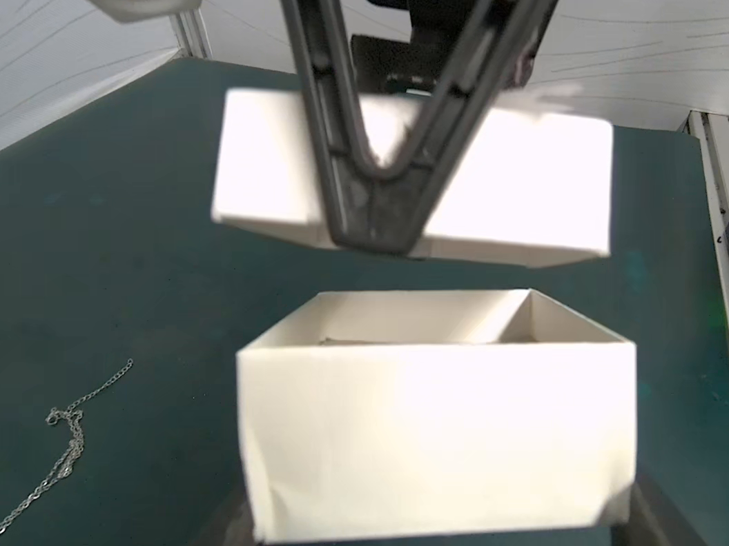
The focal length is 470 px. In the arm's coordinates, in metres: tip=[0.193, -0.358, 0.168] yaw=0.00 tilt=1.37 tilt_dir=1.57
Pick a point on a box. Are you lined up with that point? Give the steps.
Box: at (435, 411)
Going straight down, the gripper lands at: (434, 494)
Gap right in the picture ≈ 0.000 m
Gap up in the picture ≈ -0.003 m
Picture right, in the arm's axes = (cos(yaw), sin(yaw)) = (cos(0.00), sin(0.00)) = (1.000, 0.000)
Picture up, in the arm's axes = (-sin(yaw), cos(yaw)) = (0.000, 1.000)
Move = gap right × picture right + gap up × picture up = 0.000 × (1.000, 0.000) + (-0.003) × (0.000, 1.000) = (0.000, -0.003) m
Target = tip + move = (0.193, -0.358) + (0.000, -0.003) = (0.193, -0.361) m
Length of the move = √(0.000² + (-0.003)²) = 0.003 m
Lined up (within 0.02 m)? 0.003 < 0.02, so yes
